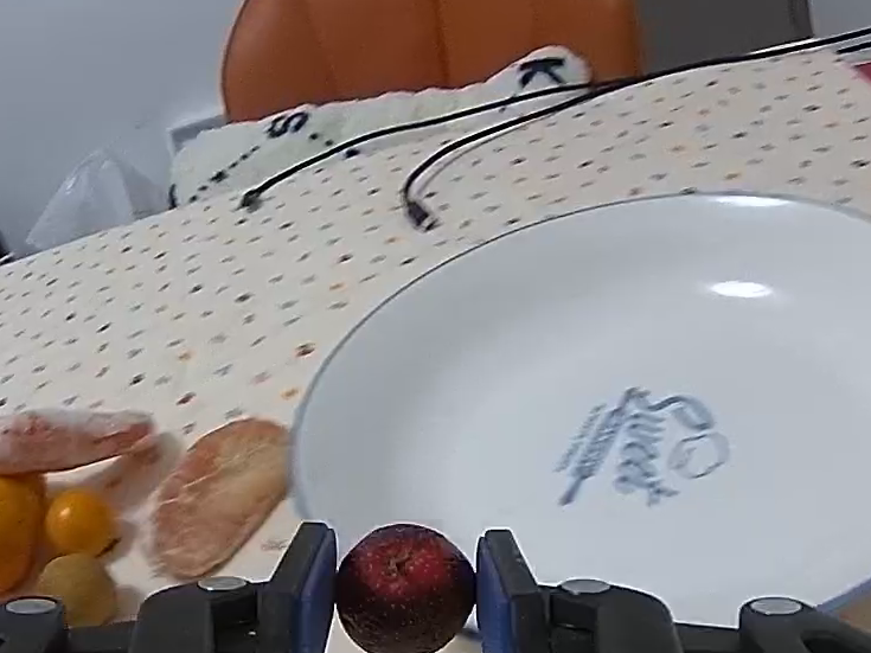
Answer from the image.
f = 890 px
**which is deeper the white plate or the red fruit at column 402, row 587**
white plate

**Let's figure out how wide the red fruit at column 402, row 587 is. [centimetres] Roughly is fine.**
2

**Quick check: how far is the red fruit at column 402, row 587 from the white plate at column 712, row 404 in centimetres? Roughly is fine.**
17

